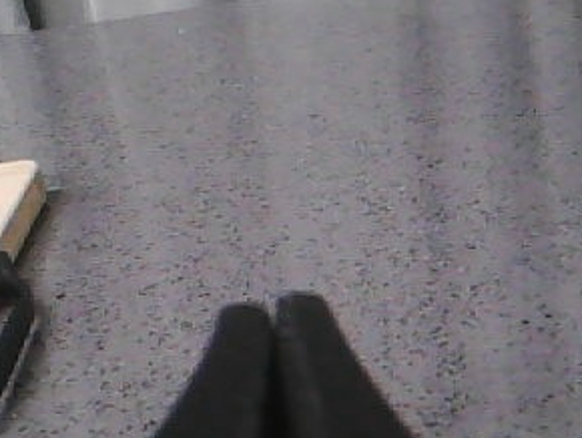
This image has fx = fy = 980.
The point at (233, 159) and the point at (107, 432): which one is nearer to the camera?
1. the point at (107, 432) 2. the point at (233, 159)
1
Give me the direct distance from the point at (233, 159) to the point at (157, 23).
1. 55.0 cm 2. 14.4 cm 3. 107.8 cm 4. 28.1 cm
4
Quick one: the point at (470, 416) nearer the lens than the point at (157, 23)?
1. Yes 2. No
1
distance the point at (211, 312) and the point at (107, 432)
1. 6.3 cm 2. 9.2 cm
1
